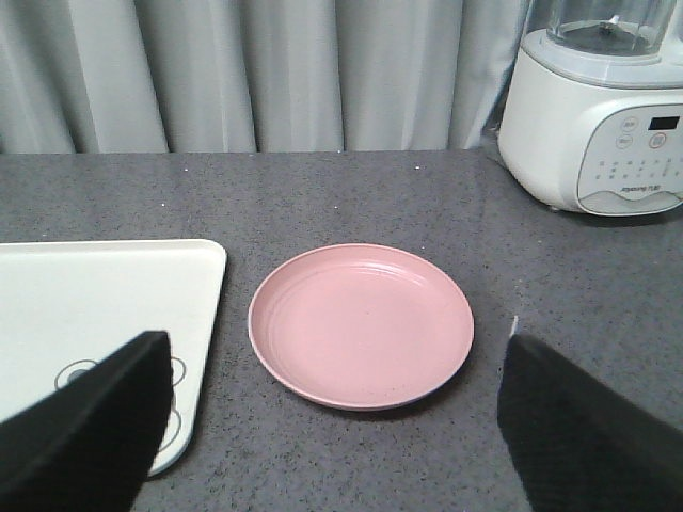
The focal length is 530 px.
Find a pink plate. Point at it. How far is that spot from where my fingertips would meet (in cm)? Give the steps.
Where the fingertips would meet: pixel (341, 371), depth ≈ 12.0 cm
Pink plate: pixel (359, 325), depth ≈ 49.0 cm
Ahead = object depth - fingertip depth = 49.0 - 12.0 = 37.0 cm
Right of the fingertips ≈ 1.7 cm
Down from the fingertips ≈ 5.0 cm
Total distance = sqrt(ahead^2 + right^2 + down^2) = sqrt(37.0^2 + 1.7^2 + 5.0^2) = 37.4 cm
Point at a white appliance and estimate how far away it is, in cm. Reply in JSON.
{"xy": [591, 138], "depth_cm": 55.6}
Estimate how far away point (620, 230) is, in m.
0.63
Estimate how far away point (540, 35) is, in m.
0.65
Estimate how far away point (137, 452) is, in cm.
10.0
